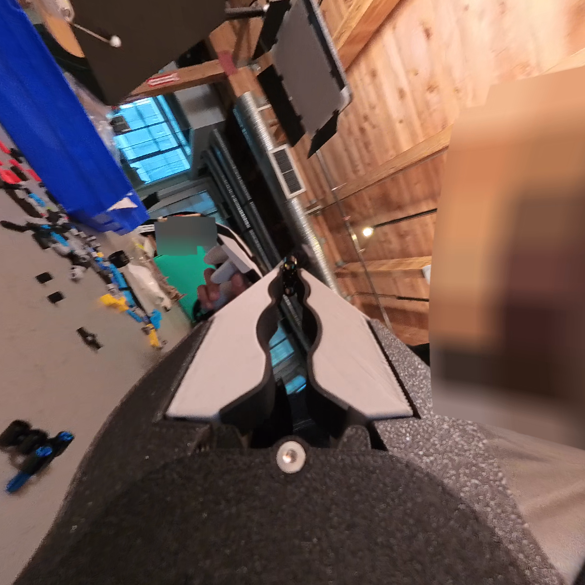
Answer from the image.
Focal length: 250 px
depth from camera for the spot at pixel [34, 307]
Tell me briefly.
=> The camera sees the spot at pixel [34, 307] at a depth of 0.6 feet.
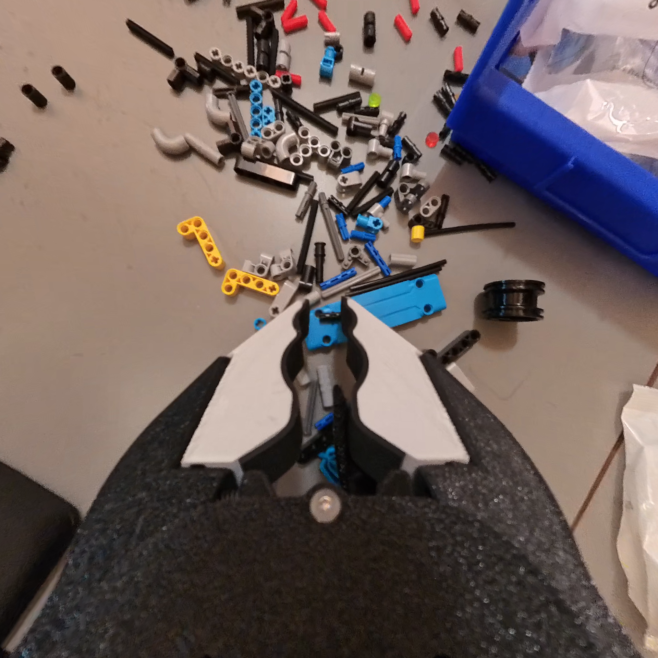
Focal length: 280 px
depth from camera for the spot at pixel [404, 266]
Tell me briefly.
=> The camera sees the spot at pixel [404, 266] at a depth of 0.6 feet.
